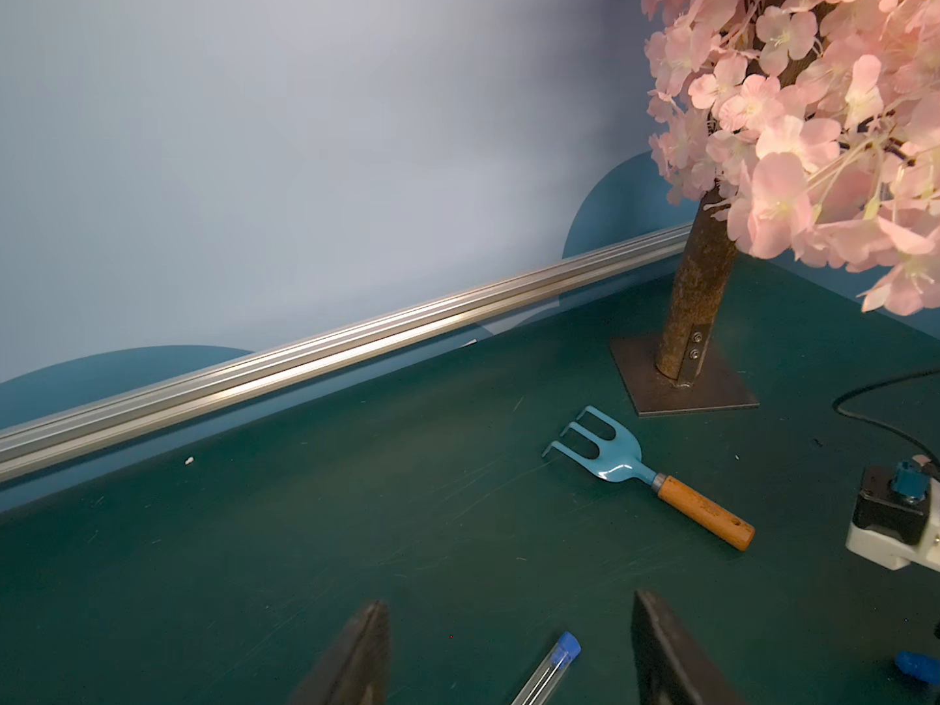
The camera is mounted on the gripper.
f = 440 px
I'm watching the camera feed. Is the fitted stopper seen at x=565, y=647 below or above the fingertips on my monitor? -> The fitted stopper seen at x=565, y=647 appears below the fingertips in the picture.
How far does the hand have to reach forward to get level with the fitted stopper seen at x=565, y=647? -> I'd say 4.9 inches.
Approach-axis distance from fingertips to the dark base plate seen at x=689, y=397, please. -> I'd say 13.7 inches.
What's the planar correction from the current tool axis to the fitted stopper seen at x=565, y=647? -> Correction is 1.6 inches right and 8.8 inches down.
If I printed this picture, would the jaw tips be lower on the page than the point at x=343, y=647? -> No.
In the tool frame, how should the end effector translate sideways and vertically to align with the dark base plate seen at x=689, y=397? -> Move 7.9 inches right and 6.8 inches down.
